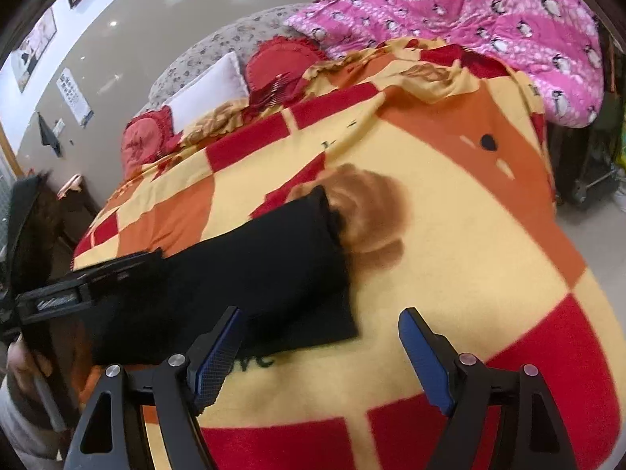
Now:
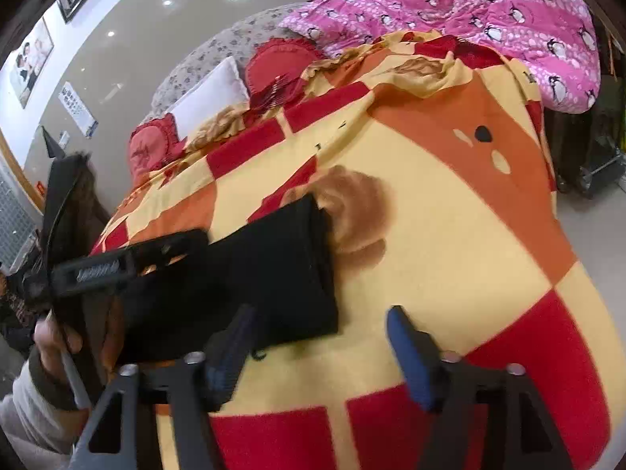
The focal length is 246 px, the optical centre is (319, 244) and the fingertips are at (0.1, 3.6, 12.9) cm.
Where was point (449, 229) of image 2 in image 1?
[468, 232]
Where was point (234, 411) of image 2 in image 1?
[237, 422]
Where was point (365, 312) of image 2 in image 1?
[383, 317]
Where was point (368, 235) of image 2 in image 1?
[384, 236]
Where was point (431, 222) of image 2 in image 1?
[449, 224]
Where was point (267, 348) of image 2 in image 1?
[275, 354]
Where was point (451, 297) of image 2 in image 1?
[470, 302]
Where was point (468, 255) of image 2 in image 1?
[488, 258]
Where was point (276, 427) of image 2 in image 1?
[289, 440]
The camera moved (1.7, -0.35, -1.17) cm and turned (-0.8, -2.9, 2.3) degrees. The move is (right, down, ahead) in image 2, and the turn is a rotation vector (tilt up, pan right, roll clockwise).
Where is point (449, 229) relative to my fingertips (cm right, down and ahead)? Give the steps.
In image 1: (468, 232)
Lens distortion: too large to triangulate
Estimated depth ≈ 13.7 cm
Right of the camera ≈ 8.1 cm
Down from the camera ≈ -0.9 cm
Offset = (right, down, depth) - fingertips = (8.1, -0.9, 13.7) - (0.1, 3.6, 12.9) = (8.0, -4.5, 0.8) cm
Is that point where the fingertips would close? no
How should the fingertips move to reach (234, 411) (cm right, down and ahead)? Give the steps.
In image 1: (237, 422)
Lens distortion: too large to triangulate
Estimated depth ≈ 12.8 cm
Right of the camera ≈ -5.6 cm
Down from the camera ≈ 11.0 cm
Offset = (right, down, depth) - fingertips = (-5.6, 11.0, 12.8) - (0.1, 3.6, 12.9) = (-5.7, 7.4, -0.1) cm
Is that point where the fingertips would close? no
